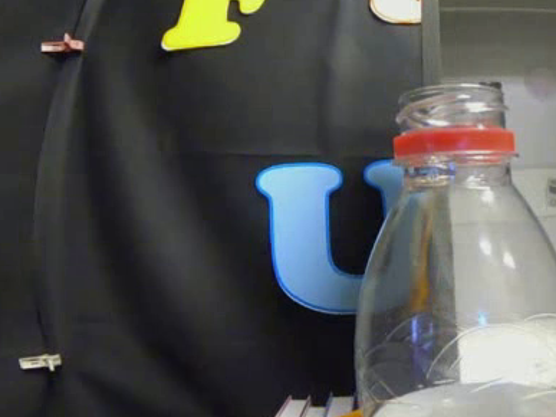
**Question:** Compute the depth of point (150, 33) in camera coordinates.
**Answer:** Around 96.2 centimeters.

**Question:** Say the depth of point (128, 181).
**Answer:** Around 92.7 centimeters.

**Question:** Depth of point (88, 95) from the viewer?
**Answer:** Around 97.1 centimeters.

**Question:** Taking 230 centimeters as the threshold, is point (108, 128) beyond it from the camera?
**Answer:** Nope.

